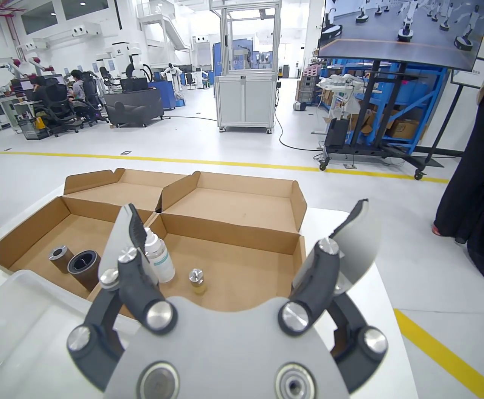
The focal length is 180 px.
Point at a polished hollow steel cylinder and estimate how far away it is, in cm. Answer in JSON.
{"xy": [83, 266], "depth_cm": 33.6}
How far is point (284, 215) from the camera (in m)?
0.435
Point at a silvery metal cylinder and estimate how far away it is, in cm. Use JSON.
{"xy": [61, 255], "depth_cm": 35.1}
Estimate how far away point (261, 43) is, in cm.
325.3
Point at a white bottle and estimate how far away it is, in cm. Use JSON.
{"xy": [157, 252], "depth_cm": 30.7}
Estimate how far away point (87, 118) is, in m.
3.604
